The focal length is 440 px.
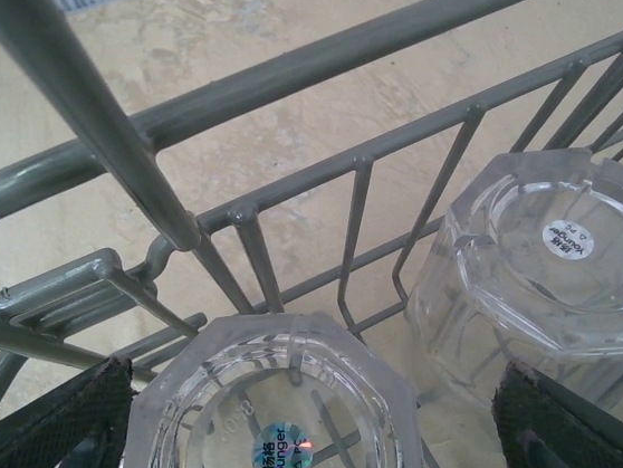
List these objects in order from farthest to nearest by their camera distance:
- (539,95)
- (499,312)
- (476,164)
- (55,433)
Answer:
(539,95), (476,164), (499,312), (55,433)

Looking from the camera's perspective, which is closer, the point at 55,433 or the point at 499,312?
the point at 55,433

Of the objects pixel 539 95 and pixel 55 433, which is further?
pixel 539 95

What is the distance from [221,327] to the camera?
3.58 inches

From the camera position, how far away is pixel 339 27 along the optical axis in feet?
1.09

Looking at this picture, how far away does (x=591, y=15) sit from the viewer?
0.34 meters

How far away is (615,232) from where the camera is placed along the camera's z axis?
119mm

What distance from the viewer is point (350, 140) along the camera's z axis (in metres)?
0.29

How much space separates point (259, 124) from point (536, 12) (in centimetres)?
23.5

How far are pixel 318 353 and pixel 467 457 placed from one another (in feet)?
0.53

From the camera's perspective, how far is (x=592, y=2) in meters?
0.34

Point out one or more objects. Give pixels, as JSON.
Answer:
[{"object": "upturned clear cup", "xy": [281, 450]}, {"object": "dish rack", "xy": [325, 63]}]

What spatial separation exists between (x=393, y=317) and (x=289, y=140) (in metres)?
0.13

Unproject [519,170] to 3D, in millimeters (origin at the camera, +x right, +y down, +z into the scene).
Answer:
(63, -19, 132)

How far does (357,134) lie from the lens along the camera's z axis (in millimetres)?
291

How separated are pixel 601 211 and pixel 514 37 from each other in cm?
26.0

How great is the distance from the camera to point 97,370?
0.08 meters

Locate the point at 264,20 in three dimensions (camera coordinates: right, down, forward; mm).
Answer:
(-36, -163, 335)
